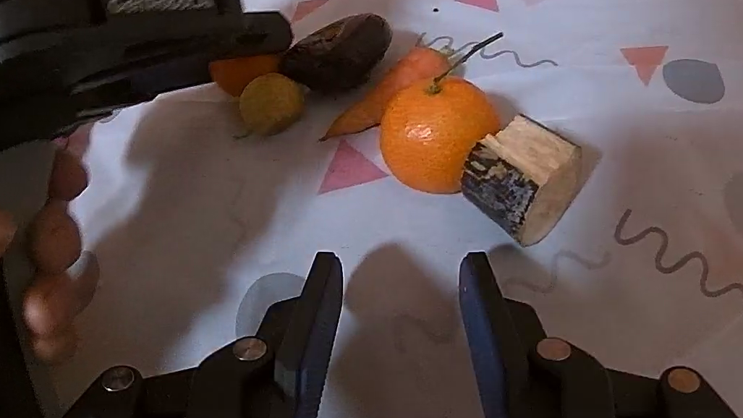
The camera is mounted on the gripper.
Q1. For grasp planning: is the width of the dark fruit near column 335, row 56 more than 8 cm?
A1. no

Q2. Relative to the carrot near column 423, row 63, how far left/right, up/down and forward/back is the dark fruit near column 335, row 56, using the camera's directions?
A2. 3.5 cm to the left; 0.3 cm up; 0.2 cm forward

